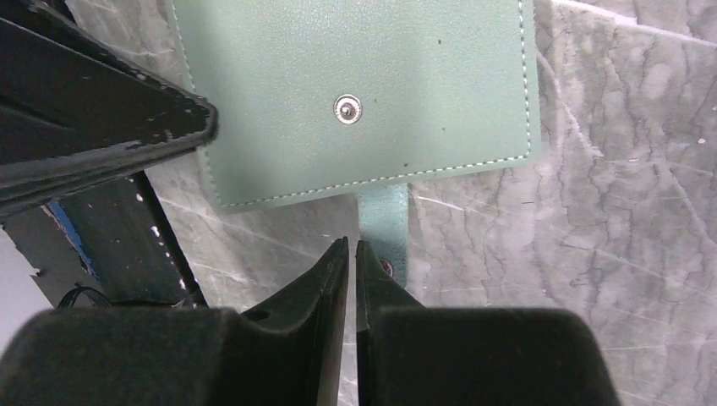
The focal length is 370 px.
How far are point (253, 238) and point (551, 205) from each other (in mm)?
135

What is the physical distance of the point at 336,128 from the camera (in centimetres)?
11.2

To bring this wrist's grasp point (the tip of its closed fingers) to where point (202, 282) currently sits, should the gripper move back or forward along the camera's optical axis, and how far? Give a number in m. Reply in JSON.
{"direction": "forward", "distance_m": 0.061}

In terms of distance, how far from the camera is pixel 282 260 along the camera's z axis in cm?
18.6

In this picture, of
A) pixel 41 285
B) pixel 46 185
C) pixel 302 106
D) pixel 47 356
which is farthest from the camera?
pixel 41 285

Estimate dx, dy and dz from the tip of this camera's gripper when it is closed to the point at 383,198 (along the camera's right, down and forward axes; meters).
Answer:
(0.013, -0.020, 0.000)

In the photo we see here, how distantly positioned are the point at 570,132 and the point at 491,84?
0.040 metres

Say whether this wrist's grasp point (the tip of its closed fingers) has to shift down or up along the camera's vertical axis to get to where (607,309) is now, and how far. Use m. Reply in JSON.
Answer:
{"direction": "down", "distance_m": 0.028}

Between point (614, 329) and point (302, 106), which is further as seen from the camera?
point (614, 329)

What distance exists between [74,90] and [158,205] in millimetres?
108

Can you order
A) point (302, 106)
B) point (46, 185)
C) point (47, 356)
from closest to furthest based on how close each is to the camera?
point (47, 356) < point (46, 185) < point (302, 106)

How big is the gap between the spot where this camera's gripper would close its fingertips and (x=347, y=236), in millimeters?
18

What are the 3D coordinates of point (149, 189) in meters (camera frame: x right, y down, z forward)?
(-0.109, -0.006, 0.185)

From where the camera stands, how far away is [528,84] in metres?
0.102

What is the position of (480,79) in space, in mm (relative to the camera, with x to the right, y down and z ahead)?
(32, -34, 102)

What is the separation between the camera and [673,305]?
5.75 inches

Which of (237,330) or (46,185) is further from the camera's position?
(46,185)

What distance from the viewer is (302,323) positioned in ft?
0.201

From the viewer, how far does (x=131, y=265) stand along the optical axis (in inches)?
8.51

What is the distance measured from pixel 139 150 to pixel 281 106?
0.134ft

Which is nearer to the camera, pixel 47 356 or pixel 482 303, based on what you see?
pixel 47 356

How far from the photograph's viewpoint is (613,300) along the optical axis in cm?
15.2

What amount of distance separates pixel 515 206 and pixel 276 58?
0.100m

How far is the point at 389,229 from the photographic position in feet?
0.513

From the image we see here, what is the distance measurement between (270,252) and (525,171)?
4.84 inches

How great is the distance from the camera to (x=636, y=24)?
10.3 centimetres

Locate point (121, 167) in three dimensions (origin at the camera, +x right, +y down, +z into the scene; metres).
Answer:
(-0.065, -0.009, 0.097)
